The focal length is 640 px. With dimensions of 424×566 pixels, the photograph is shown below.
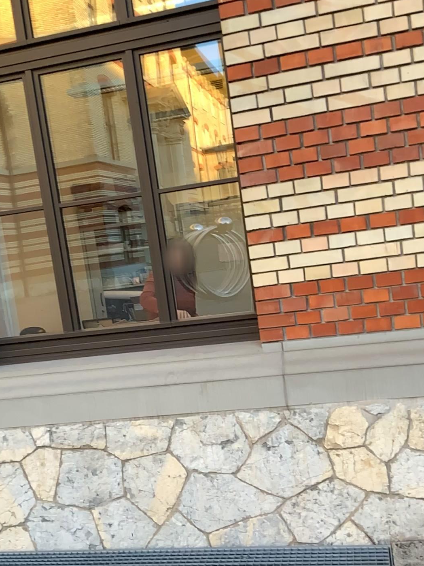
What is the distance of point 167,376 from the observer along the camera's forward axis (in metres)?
3.26

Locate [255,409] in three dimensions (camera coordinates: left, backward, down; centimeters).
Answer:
(-21, -313, 62)

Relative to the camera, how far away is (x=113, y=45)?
3.46 metres

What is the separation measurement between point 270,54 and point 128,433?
199cm

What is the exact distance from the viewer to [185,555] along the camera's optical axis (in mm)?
3114

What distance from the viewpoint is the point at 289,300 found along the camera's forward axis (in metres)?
3.16

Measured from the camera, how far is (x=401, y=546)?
9.69 ft

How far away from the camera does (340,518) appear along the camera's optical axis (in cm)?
309

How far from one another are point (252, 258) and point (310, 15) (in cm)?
115

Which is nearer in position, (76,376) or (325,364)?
(325,364)

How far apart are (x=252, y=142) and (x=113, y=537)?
84.3 inches

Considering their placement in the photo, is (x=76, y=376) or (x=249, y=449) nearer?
(x=249, y=449)

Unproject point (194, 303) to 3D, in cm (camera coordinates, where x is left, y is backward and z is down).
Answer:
(11, -426, 14)

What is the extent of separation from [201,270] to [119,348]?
983mm

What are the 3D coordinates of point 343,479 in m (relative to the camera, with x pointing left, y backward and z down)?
(-0.64, -3.07, 0.95)

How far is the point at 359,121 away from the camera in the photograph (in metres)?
3.00

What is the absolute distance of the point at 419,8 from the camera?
9.52ft

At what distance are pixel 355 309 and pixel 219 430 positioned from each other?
90 cm

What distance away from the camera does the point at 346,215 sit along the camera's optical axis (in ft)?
10.0

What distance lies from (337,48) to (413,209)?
820 mm
